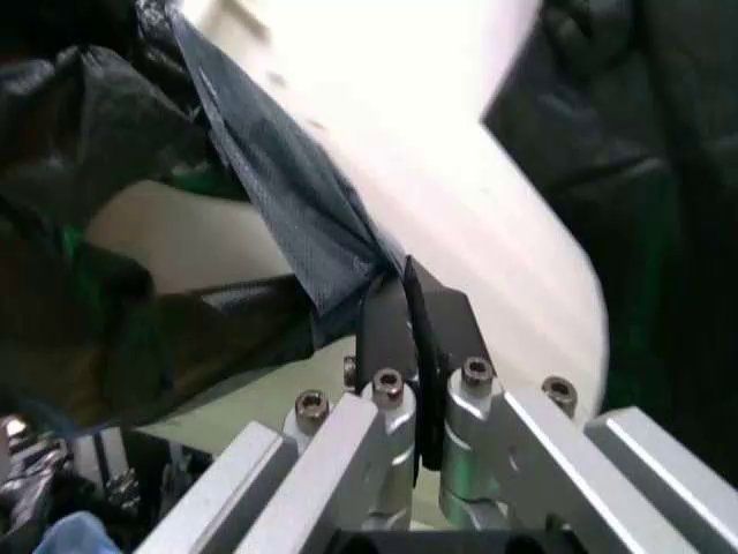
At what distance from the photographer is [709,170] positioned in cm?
24.6

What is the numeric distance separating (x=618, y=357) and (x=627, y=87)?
6.24 inches

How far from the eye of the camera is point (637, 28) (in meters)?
0.268

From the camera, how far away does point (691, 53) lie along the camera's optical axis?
0.802 feet

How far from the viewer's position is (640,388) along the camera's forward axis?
29.9cm

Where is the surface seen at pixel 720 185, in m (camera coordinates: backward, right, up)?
(-0.244, 0.235, 0.046)

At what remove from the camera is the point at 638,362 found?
0.972 feet

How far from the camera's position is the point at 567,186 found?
1.007ft

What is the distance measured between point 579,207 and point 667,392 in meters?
0.127

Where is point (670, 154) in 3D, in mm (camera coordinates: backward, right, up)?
(-260, 216, 66)

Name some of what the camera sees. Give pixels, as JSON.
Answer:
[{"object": "white bin", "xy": [461, 173]}]

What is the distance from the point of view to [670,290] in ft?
0.906

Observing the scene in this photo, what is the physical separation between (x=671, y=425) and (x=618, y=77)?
0.680ft

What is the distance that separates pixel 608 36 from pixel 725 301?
16.3 cm

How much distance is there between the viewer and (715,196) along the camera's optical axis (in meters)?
0.247
